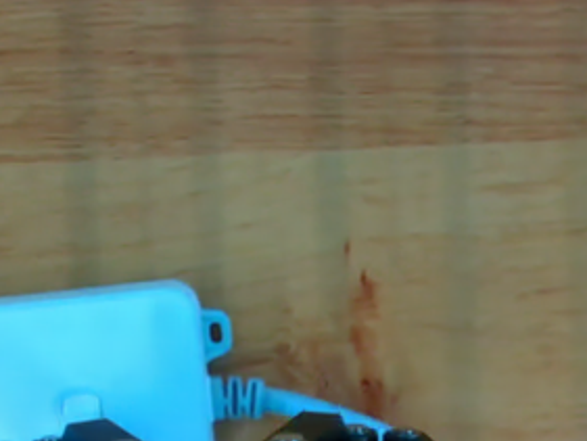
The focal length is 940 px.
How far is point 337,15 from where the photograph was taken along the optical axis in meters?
0.303

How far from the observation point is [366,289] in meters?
0.308

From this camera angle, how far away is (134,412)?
27.8cm

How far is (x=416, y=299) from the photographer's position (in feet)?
1.017

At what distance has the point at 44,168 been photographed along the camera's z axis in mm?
297

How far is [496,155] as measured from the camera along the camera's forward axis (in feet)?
1.016

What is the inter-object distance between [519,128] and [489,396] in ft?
0.284

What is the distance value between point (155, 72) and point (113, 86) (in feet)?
0.047

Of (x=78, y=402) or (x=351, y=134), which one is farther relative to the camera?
(x=351, y=134)

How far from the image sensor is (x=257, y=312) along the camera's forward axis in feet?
1.002

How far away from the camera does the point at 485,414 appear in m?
0.314

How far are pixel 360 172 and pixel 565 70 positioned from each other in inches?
2.88

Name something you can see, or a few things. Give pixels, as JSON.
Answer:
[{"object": "button", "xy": [84, 406]}]

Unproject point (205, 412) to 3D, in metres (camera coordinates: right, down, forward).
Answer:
(-0.026, 0.058, 0.283)

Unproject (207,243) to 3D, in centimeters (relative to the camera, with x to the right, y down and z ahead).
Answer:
(-2.8, 0.7, 30.3)

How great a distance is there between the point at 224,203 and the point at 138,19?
0.065 metres

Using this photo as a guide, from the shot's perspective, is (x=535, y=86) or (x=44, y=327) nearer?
(x=44, y=327)

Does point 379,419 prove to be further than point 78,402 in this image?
Yes
